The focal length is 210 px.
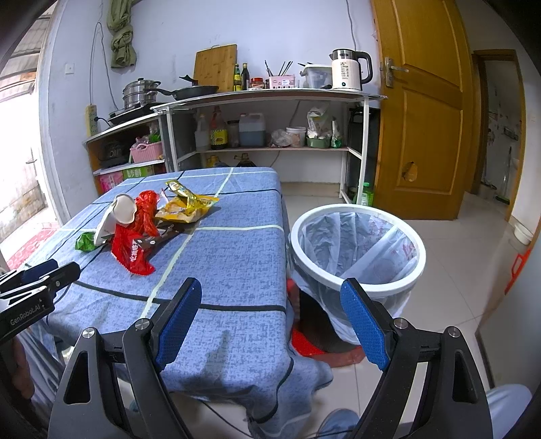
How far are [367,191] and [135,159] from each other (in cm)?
135.0

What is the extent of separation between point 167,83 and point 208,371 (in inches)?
67.10

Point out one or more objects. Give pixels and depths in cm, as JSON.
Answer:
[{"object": "white lined bin", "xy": [358, 243], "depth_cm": 43.4}, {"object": "red wrapper", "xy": [134, 250], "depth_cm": 23.8}]

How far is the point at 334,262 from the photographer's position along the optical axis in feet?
1.514

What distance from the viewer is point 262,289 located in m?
0.216

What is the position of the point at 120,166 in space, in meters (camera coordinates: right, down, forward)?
(-0.954, -0.391, 1.043)

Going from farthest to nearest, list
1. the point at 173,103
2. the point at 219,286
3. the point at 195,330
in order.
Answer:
the point at 173,103 → the point at 219,286 → the point at 195,330

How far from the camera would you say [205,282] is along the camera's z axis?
0.740ft

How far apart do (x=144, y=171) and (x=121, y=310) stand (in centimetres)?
117.6

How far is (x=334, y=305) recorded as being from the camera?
27.5 cm

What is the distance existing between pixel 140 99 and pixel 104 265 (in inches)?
48.56

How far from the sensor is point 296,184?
58.07 inches

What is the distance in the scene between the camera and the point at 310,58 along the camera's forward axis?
3.333 feet

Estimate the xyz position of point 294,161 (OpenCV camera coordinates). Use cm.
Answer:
(17.6, -45.8, 139.8)

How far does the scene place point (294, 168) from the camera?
142.3 cm

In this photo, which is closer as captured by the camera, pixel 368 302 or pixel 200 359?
pixel 368 302

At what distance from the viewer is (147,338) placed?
6.2 cm

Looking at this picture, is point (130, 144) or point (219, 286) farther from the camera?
point (130, 144)
